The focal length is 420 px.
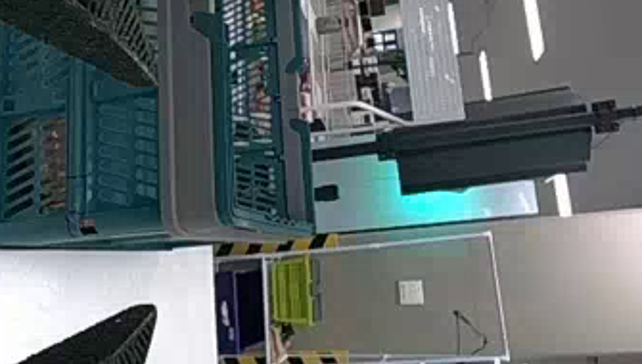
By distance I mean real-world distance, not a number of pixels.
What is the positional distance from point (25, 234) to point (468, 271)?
2.138m

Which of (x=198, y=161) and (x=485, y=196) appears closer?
(x=198, y=161)

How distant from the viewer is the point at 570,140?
1.522 meters

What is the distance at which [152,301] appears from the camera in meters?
0.612

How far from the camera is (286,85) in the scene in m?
0.648

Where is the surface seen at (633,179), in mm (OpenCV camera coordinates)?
(2110, -19, 2767)

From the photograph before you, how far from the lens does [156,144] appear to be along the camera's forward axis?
35.8cm

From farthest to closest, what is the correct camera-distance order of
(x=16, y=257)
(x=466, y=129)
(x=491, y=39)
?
1. (x=491, y=39)
2. (x=466, y=129)
3. (x=16, y=257)

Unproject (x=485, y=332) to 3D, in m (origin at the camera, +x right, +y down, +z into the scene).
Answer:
(0.847, 0.773, 2.099)

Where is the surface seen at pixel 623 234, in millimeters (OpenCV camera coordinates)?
(1520, 265, 2050)

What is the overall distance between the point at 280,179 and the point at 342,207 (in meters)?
1.789

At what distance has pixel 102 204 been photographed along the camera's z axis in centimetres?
35.6

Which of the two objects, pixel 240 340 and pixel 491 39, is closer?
pixel 240 340

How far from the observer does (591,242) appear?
6.814ft

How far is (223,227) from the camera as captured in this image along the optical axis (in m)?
0.329

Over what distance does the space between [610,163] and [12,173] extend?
358.4cm

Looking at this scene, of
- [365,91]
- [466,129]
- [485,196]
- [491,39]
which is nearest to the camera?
[466,129]

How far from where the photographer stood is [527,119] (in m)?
1.511

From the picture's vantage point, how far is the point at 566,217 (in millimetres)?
2125

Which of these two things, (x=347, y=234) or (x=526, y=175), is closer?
(x=526, y=175)

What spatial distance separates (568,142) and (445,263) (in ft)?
3.064

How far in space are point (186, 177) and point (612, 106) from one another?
1622mm

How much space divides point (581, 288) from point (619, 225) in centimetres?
37.5
